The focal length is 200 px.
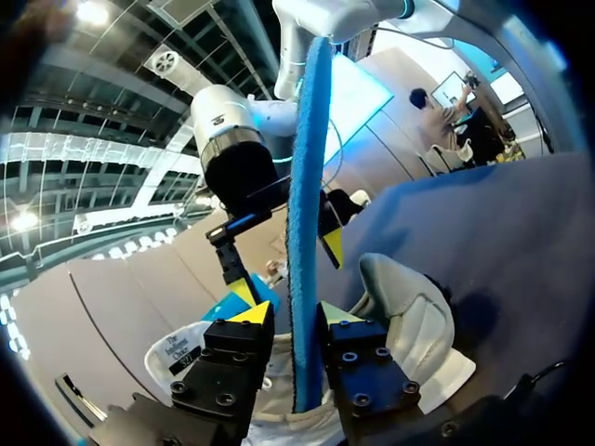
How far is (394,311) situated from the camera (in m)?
0.090

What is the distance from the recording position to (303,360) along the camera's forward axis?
77 mm

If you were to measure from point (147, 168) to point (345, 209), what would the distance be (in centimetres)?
489.8

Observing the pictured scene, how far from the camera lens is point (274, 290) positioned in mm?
879

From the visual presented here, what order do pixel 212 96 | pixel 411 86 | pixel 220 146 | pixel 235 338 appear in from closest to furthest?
pixel 235 338, pixel 220 146, pixel 212 96, pixel 411 86

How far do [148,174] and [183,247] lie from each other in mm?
3273

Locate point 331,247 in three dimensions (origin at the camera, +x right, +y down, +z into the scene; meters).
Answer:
(0.034, 0.019, 0.185)

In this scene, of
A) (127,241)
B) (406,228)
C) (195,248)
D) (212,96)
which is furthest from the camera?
(127,241)

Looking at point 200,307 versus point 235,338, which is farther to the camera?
point 200,307

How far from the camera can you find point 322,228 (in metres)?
0.189

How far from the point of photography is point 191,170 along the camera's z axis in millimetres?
5173

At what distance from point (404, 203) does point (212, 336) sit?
0.576 metres

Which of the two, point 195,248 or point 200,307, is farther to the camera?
point 195,248

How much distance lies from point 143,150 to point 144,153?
0.111m

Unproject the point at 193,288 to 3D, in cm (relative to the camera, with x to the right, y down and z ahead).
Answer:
(-119.9, 71.6, 202.2)

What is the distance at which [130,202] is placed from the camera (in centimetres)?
395.8

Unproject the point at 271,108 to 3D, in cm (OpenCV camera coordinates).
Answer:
(-4.4, -21.3, 30.2)

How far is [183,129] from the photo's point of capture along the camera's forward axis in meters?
3.770

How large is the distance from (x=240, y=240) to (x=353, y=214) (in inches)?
64.87

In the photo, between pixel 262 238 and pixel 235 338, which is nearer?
pixel 235 338

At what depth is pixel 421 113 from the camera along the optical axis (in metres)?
1.419

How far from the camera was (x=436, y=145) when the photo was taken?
1281 mm

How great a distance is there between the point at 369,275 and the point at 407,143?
2.138m
